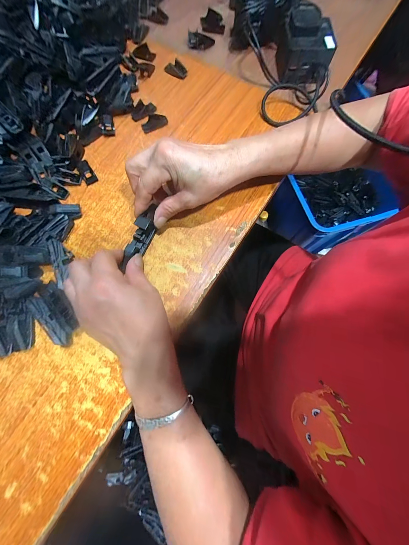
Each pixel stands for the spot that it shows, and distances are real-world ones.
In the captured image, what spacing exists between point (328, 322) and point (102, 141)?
41.1cm

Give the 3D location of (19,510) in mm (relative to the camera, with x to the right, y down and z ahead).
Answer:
(-183, 235, 199)

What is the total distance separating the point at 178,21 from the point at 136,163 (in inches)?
15.52

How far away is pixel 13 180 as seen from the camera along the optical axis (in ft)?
0.923

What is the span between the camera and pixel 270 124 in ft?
1.041

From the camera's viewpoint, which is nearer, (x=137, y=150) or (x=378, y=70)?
(x=137, y=150)

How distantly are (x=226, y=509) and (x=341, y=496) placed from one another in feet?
0.319

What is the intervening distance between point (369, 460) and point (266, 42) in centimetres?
59.0

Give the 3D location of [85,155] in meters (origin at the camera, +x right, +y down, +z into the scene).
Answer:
(-0.186, -0.182, 0.314)

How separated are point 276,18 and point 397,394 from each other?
1.812 feet

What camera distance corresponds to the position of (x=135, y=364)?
18.7 centimetres

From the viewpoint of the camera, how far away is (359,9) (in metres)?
0.426

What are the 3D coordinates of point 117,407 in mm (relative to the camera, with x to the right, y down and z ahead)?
(-96, 148, 221)

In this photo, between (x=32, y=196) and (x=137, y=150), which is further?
(x=137, y=150)

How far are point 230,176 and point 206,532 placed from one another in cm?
32.7

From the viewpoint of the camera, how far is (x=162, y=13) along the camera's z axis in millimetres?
387

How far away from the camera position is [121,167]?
304 mm

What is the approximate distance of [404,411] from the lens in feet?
0.480

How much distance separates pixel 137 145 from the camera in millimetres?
318

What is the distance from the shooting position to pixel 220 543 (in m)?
0.165

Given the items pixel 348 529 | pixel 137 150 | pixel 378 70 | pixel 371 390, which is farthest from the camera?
pixel 378 70

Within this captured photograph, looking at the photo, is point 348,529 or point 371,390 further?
point 371,390

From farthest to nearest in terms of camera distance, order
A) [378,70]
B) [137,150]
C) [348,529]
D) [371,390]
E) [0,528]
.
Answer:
[378,70]
[137,150]
[0,528]
[371,390]
[348,529]
